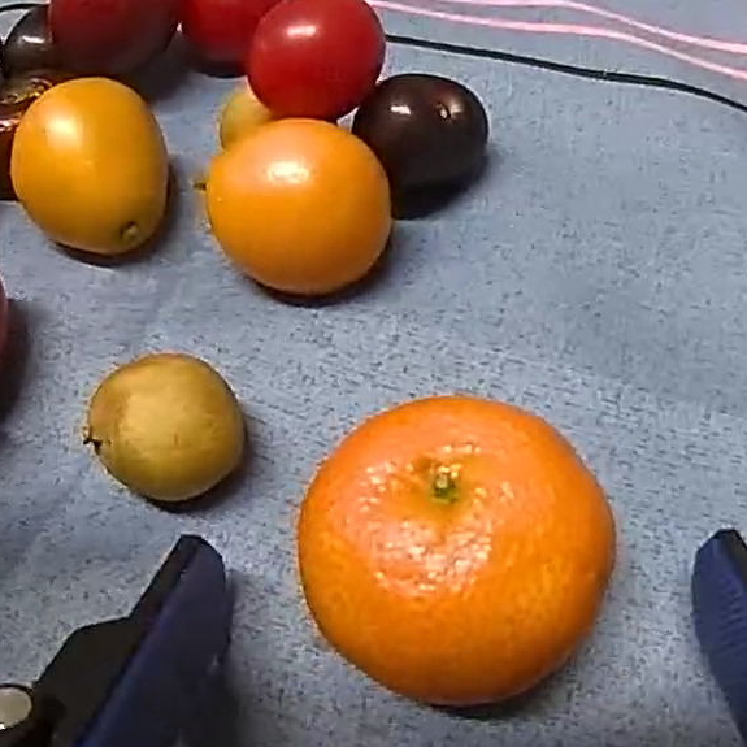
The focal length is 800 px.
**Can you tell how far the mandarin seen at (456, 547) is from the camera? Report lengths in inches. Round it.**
roughly 4 inches

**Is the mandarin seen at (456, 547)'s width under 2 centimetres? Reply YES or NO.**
NO

